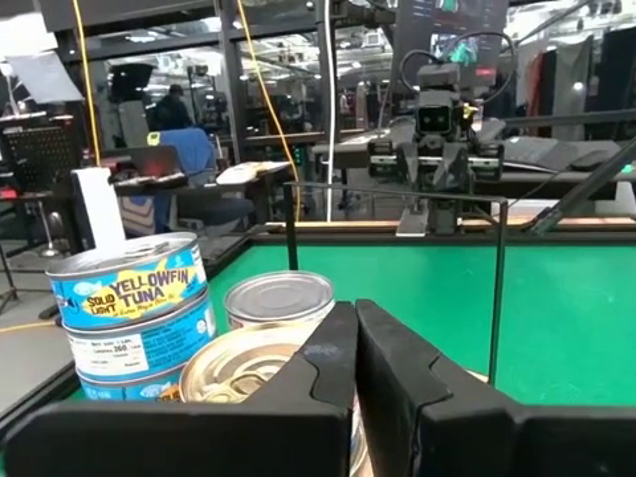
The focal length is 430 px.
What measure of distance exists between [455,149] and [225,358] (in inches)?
17.37

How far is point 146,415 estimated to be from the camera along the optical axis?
35 millimetres

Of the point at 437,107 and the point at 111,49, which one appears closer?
the point at 437,107

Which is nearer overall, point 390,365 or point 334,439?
point 334,439

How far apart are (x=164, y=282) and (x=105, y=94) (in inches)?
143.18

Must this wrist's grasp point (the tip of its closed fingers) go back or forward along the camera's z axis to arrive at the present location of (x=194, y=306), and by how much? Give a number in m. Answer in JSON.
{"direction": "forward", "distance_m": 0.155}

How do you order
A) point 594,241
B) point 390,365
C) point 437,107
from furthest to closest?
point 594,241 > point 437,107 > point 390,365

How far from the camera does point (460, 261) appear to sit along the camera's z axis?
0.653 metres

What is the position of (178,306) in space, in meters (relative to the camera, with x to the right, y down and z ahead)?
(-0.083, 0.041, 0.254)

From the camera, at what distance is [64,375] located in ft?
1.417

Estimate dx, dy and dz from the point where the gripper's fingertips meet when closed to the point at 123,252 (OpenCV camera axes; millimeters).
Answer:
(-129, -11, 152)

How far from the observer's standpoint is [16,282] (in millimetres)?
3008

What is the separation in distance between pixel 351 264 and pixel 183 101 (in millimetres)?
3070

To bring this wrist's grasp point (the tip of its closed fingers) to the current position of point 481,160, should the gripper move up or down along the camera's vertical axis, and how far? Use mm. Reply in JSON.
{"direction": "up", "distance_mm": 125}

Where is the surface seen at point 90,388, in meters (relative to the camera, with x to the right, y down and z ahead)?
(-0.138, 0.091, 0.257)

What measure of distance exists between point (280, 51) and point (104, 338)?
3.173 m

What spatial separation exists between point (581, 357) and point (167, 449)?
0.453 m

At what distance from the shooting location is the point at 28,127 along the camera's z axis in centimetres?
227.0

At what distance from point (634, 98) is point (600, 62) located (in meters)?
0.308

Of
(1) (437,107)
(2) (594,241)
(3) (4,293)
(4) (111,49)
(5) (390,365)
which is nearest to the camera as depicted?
(5) (390,365)

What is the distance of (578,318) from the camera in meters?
0.458

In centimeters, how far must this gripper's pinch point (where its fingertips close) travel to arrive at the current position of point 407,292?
47.6

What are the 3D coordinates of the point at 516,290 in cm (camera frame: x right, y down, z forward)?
(25.1, 6.6, 54.2)

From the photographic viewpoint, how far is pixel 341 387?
0.062 meters

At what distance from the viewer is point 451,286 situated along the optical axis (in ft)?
1.875

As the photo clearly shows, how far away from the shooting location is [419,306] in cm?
52.5
